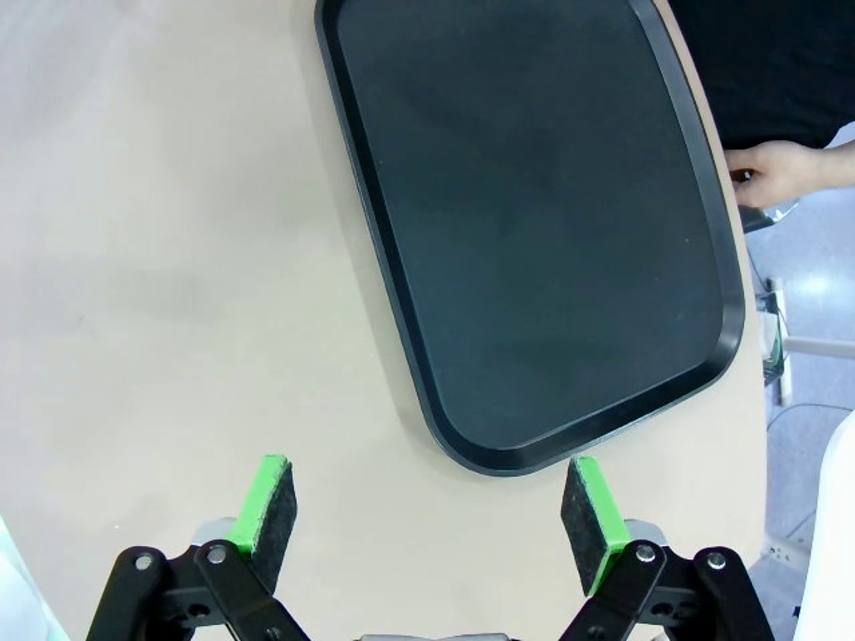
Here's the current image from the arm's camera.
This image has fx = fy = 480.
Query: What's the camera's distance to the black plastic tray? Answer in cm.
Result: 28.5
